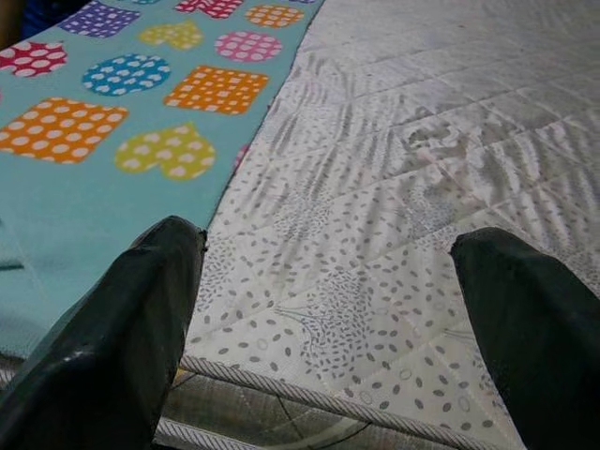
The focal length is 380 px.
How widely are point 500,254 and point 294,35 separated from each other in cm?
81.4

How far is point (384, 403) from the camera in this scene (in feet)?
1.017

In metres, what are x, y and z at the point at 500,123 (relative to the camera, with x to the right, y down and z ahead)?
(0.321, -0.158, 0.609)

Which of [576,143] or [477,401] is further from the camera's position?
[576,143]

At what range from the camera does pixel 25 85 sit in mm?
599

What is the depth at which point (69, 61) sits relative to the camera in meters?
0.661

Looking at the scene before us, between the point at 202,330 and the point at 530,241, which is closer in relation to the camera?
the point at 202,330

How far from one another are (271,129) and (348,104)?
0.145m

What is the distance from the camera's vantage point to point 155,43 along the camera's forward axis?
0.723m

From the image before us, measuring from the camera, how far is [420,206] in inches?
18.40

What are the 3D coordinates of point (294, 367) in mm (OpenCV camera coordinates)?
(-4, 125, 325)

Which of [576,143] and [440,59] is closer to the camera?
[576,143]

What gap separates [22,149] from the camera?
1.619 feet

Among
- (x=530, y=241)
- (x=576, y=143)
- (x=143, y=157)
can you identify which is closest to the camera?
(x=530, y=241)

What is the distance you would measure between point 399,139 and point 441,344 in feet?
1.042

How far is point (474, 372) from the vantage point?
0.330m

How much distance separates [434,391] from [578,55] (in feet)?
2.798

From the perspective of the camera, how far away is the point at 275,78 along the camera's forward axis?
0.665 metres

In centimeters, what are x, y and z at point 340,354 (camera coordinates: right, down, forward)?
(3.6, 11.7, 33.4)

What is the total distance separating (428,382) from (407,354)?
0.027 metres

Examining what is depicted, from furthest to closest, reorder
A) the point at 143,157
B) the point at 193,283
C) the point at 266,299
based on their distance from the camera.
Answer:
1. the point at 143,157
2. the point at 266,299
3. the point at 193,283

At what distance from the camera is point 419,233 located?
0.437 meters

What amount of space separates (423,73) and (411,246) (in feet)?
1.411
